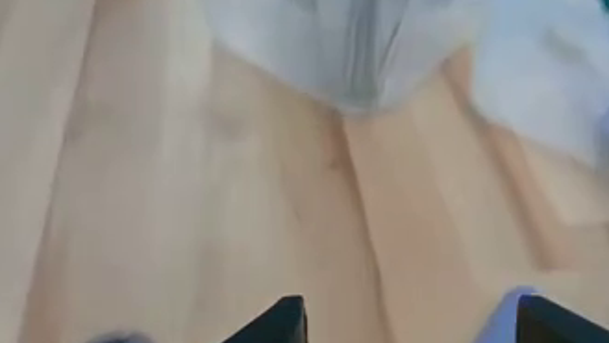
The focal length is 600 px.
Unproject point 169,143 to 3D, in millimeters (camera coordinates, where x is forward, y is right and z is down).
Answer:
(303, -65, -13)

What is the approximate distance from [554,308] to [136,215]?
0.210 metres

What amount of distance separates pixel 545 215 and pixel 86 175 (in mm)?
216

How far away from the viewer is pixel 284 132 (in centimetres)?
31.3

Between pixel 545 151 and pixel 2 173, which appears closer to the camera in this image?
pixel 2 173

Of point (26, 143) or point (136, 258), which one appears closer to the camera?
point (136, 258)

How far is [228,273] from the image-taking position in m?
0.249

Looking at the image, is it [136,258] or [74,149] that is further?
[74,149]

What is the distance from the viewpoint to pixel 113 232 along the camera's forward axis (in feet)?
0.863

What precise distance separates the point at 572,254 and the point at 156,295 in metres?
0.182

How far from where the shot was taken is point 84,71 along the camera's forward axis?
342 millimetres

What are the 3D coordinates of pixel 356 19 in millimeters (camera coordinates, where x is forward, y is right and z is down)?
(281, 25, -70)

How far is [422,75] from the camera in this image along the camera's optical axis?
0.342 m

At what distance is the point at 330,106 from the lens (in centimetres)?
32.9

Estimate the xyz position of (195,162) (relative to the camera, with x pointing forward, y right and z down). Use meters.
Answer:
(0.296, -0.051, -0.004)

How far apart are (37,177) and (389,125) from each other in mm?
172

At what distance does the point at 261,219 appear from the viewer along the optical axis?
27.1 centimetres

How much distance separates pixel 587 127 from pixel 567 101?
17mm

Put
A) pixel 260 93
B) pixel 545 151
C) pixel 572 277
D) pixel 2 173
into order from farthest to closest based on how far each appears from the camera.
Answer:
pixel 260 93 > pixel 545 151 > pixel 2 173 > pixel 572 277

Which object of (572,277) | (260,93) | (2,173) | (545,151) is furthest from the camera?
(260,93)

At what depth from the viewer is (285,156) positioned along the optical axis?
30.0 cm

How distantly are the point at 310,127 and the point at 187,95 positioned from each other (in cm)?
6.9

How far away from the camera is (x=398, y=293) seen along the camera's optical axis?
0.243 m
